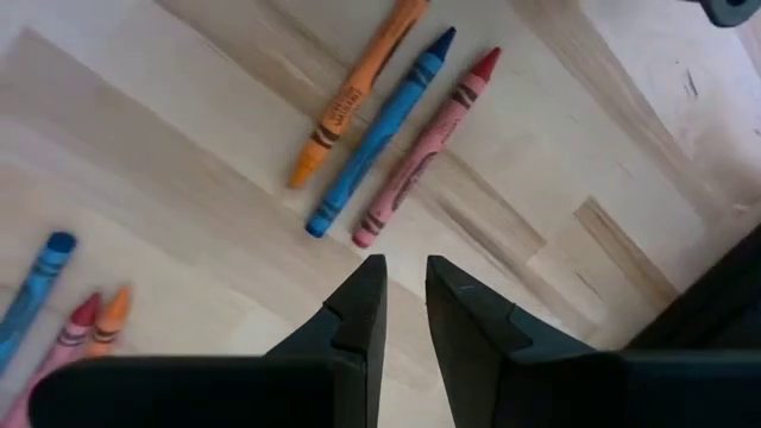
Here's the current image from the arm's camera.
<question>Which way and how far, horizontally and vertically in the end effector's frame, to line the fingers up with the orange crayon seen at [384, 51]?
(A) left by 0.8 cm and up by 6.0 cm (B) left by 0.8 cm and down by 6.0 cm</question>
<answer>(A) left by 0.8 cm and up by 6.0 cm</answer>
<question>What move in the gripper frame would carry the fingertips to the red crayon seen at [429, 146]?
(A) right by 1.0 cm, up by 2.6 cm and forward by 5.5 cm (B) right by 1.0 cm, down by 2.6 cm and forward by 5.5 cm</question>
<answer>(A) right by 1.0 cm, up by 2.6 cm and forward by 5.5 cm</answer>
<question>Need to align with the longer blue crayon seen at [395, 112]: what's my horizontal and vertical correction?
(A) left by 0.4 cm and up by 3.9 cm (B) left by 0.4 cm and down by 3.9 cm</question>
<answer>(A) left by 0.4 cm and up by 3.9 cm</answer>
